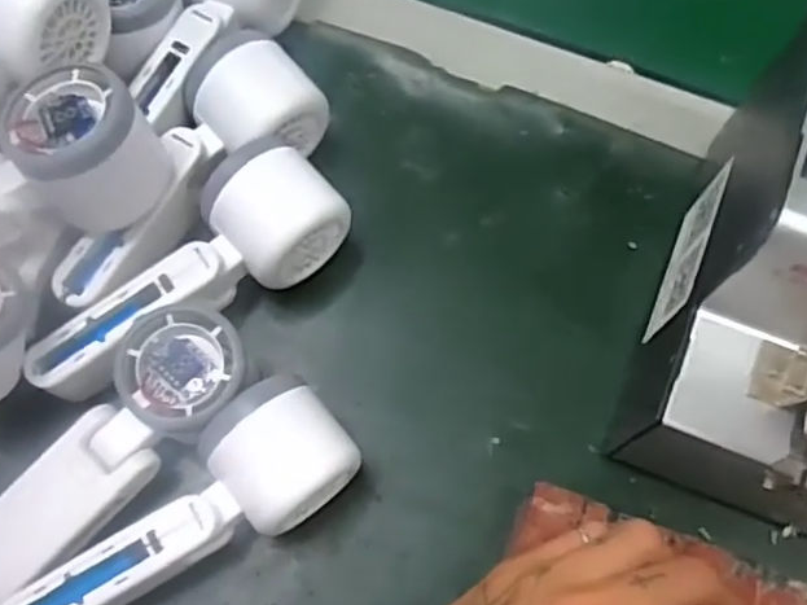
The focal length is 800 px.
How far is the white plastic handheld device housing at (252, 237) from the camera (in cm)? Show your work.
Opposite edges: (70, 401), (314, 165)
Real size ≈ 16.7 cm
Size in the image = √((314 − 70)² + (401 − 165)²) = 339 px
Distance = focal length × real size ÷ size in the image = 800 × 16.7 ÷ 339 = 39.4 cm
